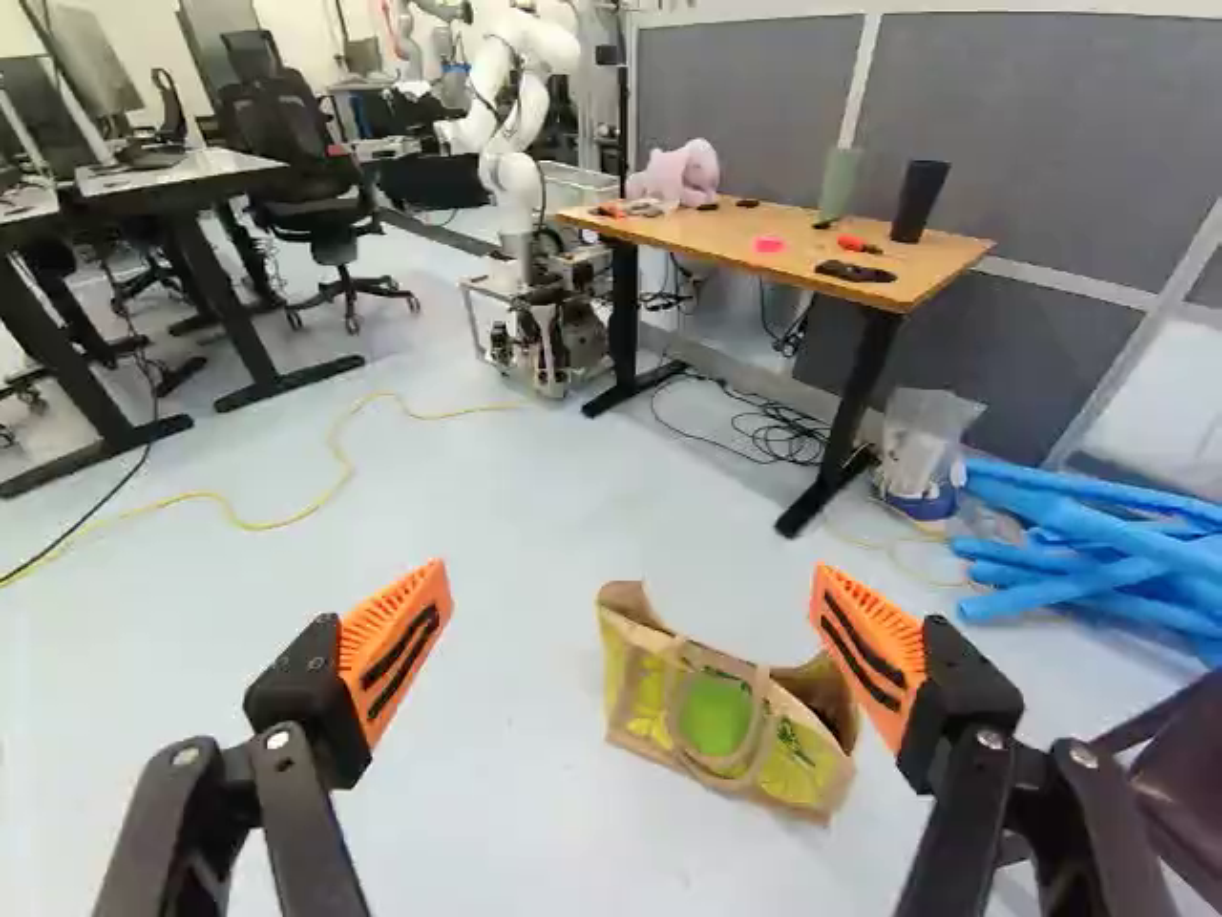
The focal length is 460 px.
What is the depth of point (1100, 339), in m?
1.115
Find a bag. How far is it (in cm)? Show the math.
Pixel: (760, 734)
Edges: (606, 658), (848, 753)
Size in pixels = √((848 - 606)² + (753 - 658)²) = 260 px
Actual size ≈ 41.5 cm
Depth = focal length × actual size / size in pixels = 460 × 41.5 / 260 = 73.4 cm
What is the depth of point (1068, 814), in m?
0.070
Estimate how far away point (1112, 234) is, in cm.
101.4
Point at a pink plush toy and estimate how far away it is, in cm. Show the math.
Pixel: (684, 172)
Edges: (626, 190), (718, 166)
Size in pixels = √((718 - 626)² + (190 - 166)²) = 95 px
Actual size ≈ 27.2 cm
Depth = focal length × actual size / size in pixels = 460 × 27.2 / 95 = 131.7 cm
